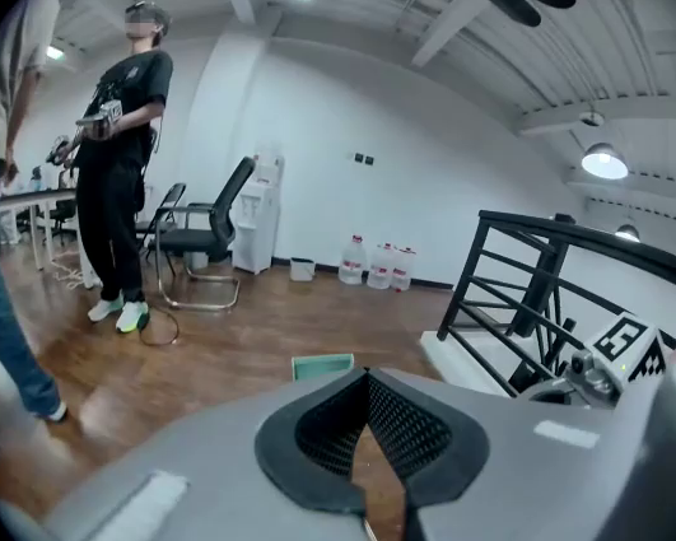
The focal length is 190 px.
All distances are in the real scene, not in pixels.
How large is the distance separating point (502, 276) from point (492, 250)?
49.0 centimetres

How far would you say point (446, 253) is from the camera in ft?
7.566

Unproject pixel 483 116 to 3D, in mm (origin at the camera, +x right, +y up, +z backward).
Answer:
(1829, 2094, -1724)

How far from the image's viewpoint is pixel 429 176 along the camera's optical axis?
1982 mm

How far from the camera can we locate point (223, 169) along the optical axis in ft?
5.419

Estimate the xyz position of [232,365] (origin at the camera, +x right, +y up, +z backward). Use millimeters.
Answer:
(-493, -428, -783)

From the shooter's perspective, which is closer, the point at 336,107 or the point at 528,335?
the point at 528,335

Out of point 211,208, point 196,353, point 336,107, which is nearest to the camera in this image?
point 196,353

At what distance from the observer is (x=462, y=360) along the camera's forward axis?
0.916 metres

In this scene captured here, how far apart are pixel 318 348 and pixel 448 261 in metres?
2.157

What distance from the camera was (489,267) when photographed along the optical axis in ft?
7.500

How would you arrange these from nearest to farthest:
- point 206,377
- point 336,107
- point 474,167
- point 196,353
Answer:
point 206,377
point 196,353
point 336,107
point 474,167

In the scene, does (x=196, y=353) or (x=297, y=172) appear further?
(x=297, y=172)

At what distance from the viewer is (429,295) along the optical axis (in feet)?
7.107

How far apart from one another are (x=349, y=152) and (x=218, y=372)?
2124 mm

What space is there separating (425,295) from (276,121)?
2.530m

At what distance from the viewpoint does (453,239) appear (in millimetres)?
2249

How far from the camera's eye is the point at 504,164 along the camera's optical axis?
1933 millimetres

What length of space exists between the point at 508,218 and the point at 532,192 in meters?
2.842

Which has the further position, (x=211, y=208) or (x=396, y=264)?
(x=396, y=264)

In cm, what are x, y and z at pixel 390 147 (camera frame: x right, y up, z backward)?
(53.7, 136.5, -186.3)

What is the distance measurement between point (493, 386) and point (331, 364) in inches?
34.21

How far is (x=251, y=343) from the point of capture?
3.134 feet
